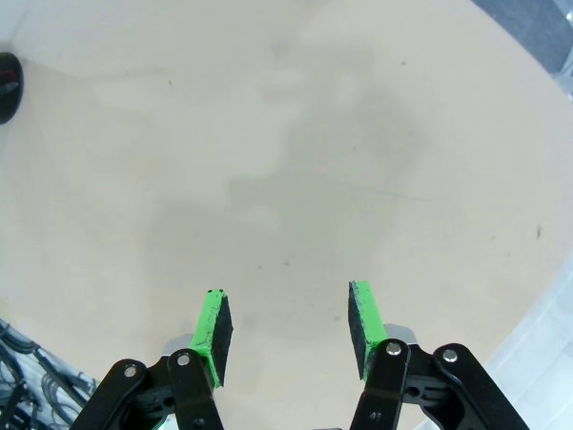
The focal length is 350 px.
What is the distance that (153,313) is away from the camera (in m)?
0.342

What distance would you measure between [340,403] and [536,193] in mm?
339

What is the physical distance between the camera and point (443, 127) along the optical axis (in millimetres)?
282

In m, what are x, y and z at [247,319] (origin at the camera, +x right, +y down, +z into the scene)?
(-0.040, 0.108, 0.343)

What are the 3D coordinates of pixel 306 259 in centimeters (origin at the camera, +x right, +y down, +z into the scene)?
(1.9, 4.2, 32.2)

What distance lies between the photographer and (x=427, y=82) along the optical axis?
0.269 meters

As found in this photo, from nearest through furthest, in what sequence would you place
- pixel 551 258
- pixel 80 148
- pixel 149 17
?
pixel 149 17 < pixel 80 148 < pixel 551 258

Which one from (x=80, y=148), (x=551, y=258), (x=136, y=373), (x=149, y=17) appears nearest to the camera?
(x=136, y=373)

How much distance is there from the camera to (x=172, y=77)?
26.8cm

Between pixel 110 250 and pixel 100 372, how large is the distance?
0.628 ft

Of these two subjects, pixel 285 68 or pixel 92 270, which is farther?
pixel 92 270

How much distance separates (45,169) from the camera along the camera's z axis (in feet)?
0.953

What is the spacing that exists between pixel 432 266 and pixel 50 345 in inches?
19.03

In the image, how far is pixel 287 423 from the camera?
0.400m

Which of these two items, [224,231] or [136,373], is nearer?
[136,373]

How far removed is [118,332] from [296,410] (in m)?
0.240

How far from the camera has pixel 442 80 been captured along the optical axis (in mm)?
268

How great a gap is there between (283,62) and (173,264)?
8.34 inches

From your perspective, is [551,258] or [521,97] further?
[551,258]

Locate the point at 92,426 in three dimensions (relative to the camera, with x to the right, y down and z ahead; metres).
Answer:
(-0.050, 0.053, 0.066)

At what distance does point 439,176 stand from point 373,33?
0.462 ft

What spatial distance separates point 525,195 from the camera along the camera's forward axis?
30.1 centimetres

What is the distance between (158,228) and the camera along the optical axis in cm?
31.1
